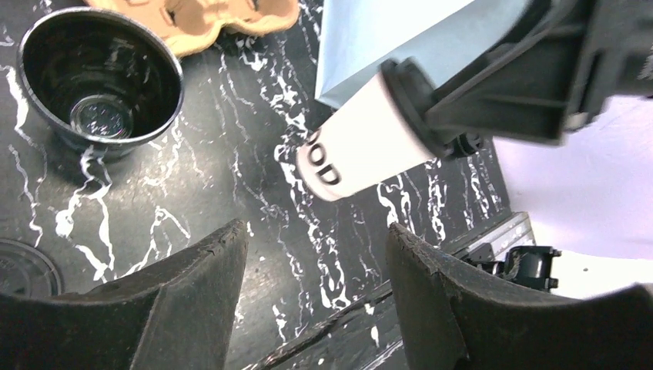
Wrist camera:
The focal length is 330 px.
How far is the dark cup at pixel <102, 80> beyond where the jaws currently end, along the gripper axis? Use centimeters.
15.8 cm.
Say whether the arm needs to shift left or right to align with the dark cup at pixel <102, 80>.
Left.
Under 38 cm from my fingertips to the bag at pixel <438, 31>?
Yes.
